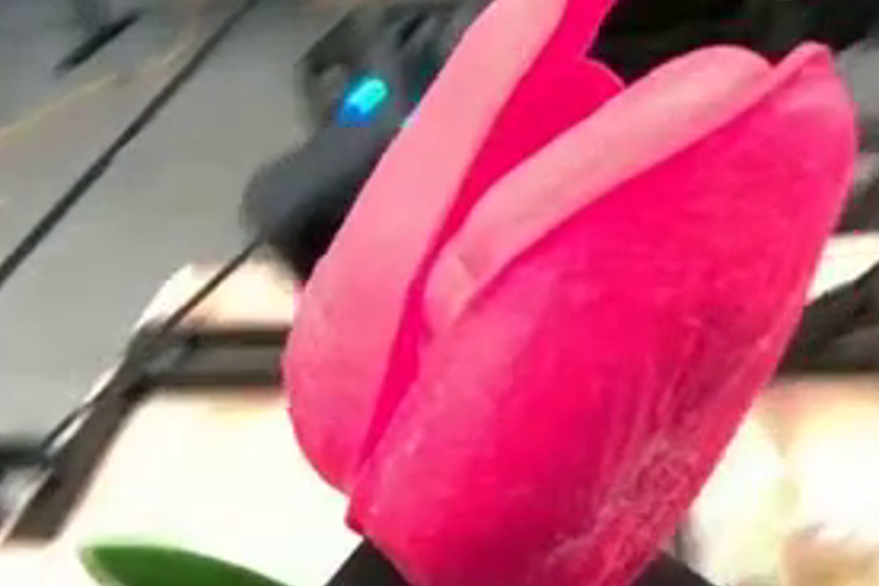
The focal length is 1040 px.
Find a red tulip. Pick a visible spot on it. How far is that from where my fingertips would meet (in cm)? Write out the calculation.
Where the fingertips would meet: pixel (496, 508), depth ~ 11.0 cm
Red tulip: pixel (555, 297), depth ~ 7.1 cm
Forward = object depth - fingertip depth = 7.1 - 11.0 = -3.9 cm
Right of the fingertips ~ 0.0 cm
Down from the fingertips ~ -2.1 cm
Total distance = sqrt(forward**2 + right**2 + down**2) = sqrt((-3.9)**2 + 0.0**2 + (-2.1)**2) = 4.4 cm
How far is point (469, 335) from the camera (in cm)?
7.3
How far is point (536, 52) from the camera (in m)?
0.09
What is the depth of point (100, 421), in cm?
77.4
